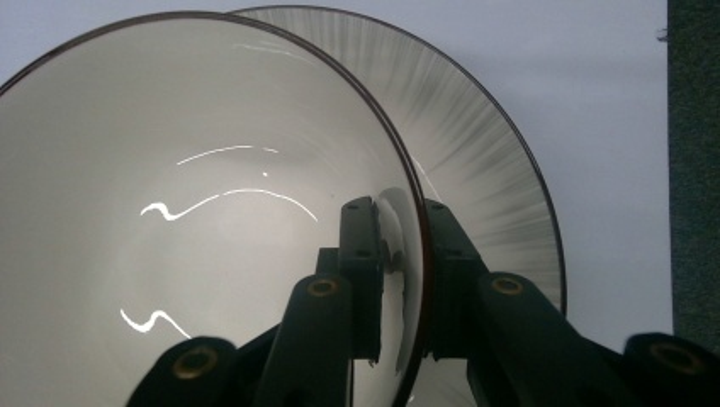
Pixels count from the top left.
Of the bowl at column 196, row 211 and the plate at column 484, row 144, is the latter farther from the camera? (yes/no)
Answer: No
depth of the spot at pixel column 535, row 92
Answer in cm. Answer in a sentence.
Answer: The range from the camera to the spot at pixel column 535, row 92 is 14.4 cm.
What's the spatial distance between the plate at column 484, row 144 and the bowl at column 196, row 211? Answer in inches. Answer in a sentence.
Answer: Taking depth into account, the plate at column 484, row 144 and the bowl at column 196, row 211 are 4.2 in apart.
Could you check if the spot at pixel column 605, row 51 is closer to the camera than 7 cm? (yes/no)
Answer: No
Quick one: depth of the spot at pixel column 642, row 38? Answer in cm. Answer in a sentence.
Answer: Looking through the camera, the spot at pixel column 642, row 38 is about 14.3 cm away.
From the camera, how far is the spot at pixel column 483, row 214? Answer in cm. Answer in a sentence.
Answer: From the viewpoint of this photo, the spot at pixel column 483, row 214 is 11.7 cm away.
